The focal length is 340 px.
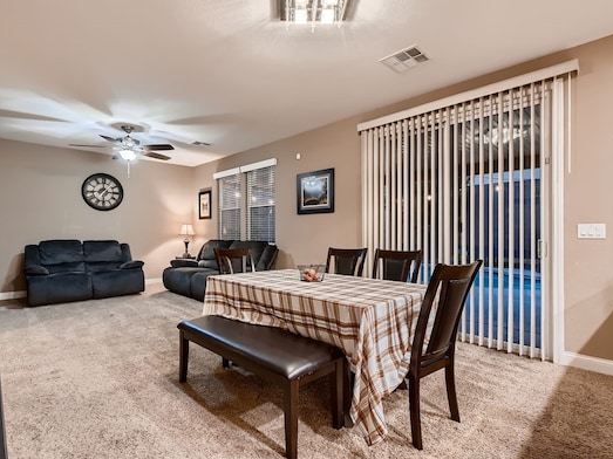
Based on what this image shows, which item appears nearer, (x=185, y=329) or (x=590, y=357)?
(x=185, y=329)

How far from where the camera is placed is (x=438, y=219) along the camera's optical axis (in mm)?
3574

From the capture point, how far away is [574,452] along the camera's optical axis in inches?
69.2

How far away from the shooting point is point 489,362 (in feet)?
9.62

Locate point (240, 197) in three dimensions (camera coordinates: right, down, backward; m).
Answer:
(-1.24, -0.60, -6.16)

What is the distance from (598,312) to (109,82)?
15.3 ft

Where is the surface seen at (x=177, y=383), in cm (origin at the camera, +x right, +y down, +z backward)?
(-93, 110, -233)

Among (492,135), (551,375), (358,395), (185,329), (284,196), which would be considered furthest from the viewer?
(284,196)

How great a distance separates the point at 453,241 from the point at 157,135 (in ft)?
13.9

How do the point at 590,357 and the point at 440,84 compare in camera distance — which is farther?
the point at 440,84

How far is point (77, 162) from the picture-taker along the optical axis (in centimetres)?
573

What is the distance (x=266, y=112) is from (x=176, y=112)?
1.11 m

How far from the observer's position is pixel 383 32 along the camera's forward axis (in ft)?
8.24

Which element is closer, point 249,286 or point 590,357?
point 249,286

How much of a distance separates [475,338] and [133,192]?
6.16 m

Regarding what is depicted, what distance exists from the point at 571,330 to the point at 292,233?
11.0 ft

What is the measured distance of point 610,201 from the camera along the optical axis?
275 centimetres

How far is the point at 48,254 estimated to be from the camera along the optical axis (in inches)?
202

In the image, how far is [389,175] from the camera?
13.0ft

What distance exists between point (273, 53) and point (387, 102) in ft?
5.47

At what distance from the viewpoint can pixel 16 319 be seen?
12.6 ft

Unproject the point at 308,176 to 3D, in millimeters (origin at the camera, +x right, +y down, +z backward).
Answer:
(16, -769, -4870)

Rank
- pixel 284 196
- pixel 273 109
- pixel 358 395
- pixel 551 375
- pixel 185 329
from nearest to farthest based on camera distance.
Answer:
pixel 358 395 → pixel 185 329 → pixel 551 375 → pixel 273 109 → pixel 284 196
